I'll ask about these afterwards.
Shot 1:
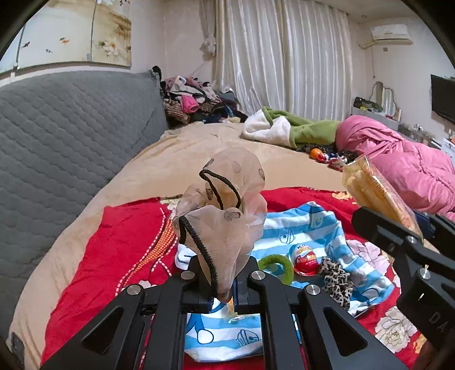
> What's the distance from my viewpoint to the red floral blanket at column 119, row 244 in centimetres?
33.5 cm
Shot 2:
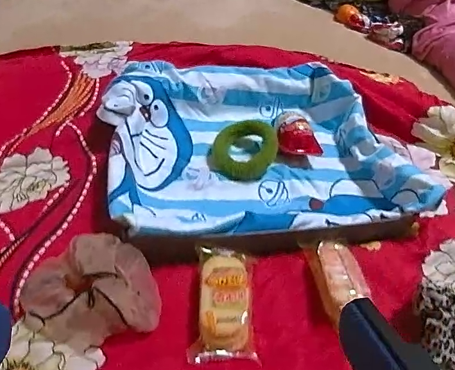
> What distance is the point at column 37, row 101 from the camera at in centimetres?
46.8 cm
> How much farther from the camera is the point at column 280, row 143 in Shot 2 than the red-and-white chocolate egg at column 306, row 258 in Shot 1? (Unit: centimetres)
18.9 cm
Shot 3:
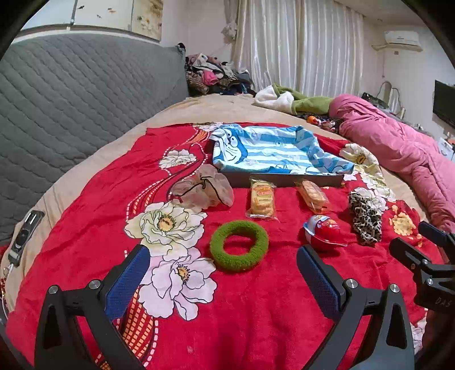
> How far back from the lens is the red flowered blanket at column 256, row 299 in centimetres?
17.2 cm
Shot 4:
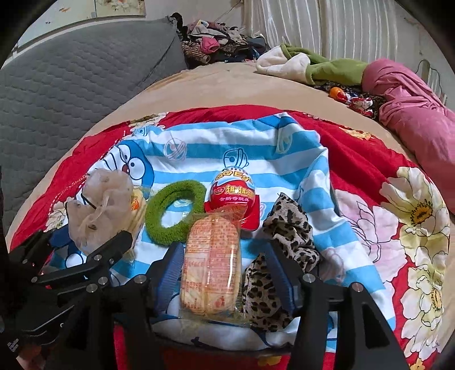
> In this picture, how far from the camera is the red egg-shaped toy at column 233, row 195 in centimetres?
15.3 cm
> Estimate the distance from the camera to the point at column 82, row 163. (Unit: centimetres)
29.4 cm
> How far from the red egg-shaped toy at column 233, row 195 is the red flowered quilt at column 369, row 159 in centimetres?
20.3 cm
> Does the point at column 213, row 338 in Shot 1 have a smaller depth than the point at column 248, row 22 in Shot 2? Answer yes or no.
Yes
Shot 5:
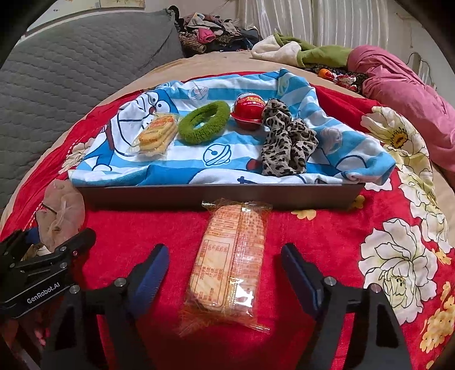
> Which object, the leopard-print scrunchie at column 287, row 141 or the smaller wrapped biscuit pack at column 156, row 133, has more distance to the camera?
The smaller wrapped biscuit pack
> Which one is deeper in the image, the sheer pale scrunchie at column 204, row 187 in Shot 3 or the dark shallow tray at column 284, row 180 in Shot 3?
The dark shallow tray
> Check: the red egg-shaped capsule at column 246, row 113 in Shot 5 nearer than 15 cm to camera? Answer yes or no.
No
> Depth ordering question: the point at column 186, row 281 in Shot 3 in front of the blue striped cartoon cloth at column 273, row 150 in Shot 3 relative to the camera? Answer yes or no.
Yes
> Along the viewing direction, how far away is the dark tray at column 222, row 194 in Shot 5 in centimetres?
13.5 cm
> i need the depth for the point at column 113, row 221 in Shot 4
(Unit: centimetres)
13.6 cm
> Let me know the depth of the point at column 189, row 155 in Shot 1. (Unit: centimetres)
81.0 cm
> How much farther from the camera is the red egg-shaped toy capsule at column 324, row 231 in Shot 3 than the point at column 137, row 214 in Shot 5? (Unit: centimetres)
4.9 cm
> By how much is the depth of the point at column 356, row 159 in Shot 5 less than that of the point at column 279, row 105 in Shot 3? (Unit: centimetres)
89.8 cm
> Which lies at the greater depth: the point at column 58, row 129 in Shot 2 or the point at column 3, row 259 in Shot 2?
The point at column 58, row 129 in Shot 2
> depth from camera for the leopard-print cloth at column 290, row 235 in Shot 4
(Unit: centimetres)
12.5 cm
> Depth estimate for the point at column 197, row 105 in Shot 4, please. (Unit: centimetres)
42.2 cm
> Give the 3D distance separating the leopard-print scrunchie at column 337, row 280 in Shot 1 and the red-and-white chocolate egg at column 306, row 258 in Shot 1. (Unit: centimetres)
7.0 cm
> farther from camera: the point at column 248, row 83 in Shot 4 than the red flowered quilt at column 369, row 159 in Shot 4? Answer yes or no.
Yes
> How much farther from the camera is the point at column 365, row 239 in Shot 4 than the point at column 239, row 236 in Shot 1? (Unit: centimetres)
7.5 cm
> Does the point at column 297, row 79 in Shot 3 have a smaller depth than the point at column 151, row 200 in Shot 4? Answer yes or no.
No
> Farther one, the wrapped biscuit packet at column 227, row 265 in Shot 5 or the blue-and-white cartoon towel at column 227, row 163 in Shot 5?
The blue-and-white cartoon towel
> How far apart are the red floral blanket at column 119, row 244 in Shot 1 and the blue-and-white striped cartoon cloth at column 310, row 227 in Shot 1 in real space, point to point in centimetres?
42.5 cm
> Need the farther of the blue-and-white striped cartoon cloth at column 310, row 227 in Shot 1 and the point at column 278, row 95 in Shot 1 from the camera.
The point at column 278, row 95 in Shot 1
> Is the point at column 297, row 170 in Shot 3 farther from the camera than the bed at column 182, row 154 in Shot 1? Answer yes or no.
No
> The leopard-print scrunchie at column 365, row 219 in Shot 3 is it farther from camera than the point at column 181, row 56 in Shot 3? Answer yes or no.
No
